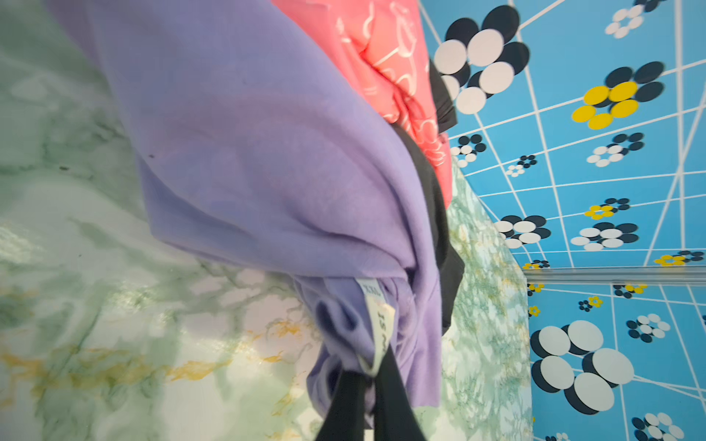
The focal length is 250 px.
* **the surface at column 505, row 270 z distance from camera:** 697 mm
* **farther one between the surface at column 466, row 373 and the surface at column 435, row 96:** the surface at column 466, row 373
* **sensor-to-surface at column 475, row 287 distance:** 525 mm
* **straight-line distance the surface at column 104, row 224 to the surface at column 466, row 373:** 513 mm
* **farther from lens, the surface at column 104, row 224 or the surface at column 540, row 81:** the surface at column 540, row 81
